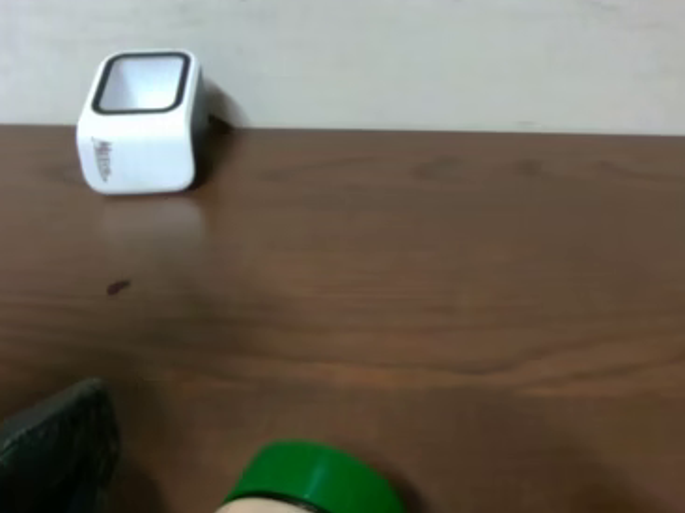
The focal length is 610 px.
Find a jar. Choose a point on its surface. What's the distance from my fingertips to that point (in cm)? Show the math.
Where the fingertips would meet: at (415, 438), depth ≈ 9.5 cm
Jar: at (312, 504), depth ≈ 19.5 cm
Ahead = object depth - fingertip depth = 19.5 - 9.5 = 10.0 cm
Right of the fingertips ≈ -3.3 cm
Down from the fingertips ≈ 5.9 cm
Distance = √(ahead² + right² + down²) = √(10.0² + (-3.3)² + 5.9²) = 12.1 cm
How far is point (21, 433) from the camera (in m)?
0.077
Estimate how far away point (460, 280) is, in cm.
40.7
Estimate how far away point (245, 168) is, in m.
0.544
